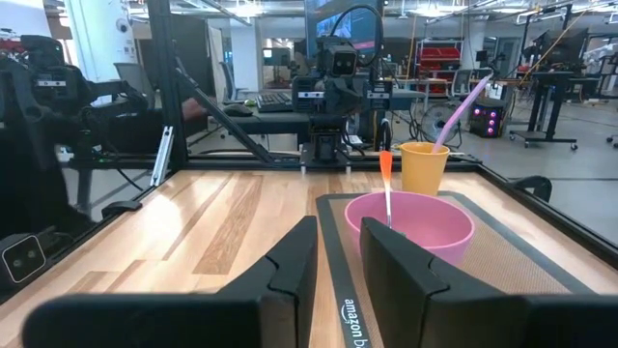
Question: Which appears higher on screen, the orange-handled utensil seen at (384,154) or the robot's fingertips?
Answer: The orange-handled utensil seen at (384,154) is higher in the photo.

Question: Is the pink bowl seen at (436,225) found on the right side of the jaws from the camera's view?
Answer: Yes

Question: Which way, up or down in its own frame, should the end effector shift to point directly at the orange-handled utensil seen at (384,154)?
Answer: It's down in the gripper's frame.

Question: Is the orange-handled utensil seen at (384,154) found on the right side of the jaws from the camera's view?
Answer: Yes

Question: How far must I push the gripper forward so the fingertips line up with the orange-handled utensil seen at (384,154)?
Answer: Around 36.1 cm forward.

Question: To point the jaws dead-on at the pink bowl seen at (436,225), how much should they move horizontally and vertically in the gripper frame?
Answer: Move 15.8 cm right and 15.3 cm down.

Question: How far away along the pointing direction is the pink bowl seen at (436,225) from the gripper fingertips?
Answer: 27.2 cm.

